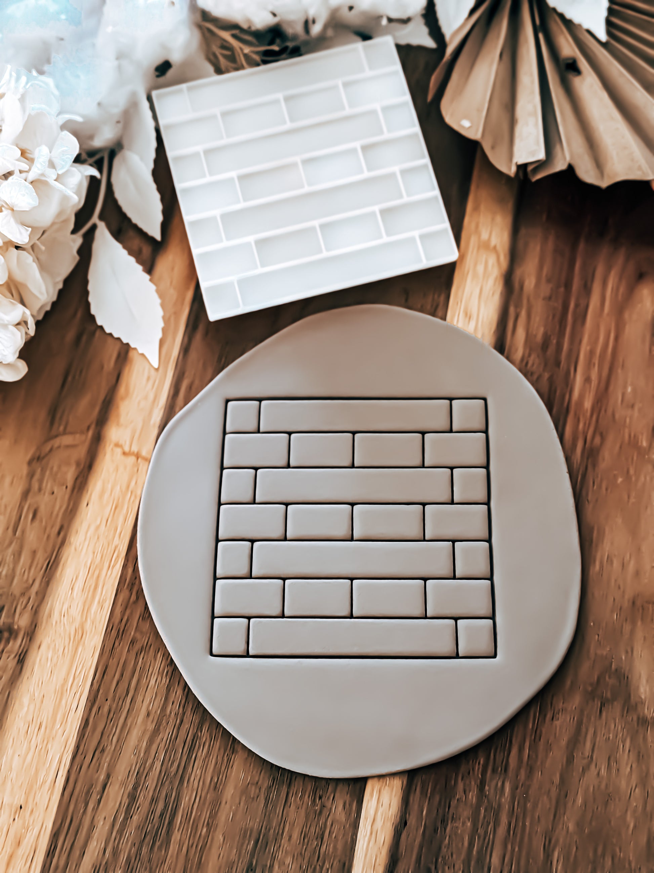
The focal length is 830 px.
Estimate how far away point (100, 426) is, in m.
0.237
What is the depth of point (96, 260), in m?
0.243
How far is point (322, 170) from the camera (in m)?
0.238
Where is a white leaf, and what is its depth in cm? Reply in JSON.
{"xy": [124, 296], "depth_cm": 24.1}
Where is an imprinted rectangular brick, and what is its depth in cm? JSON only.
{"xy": [352, 637], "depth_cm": 21.8}
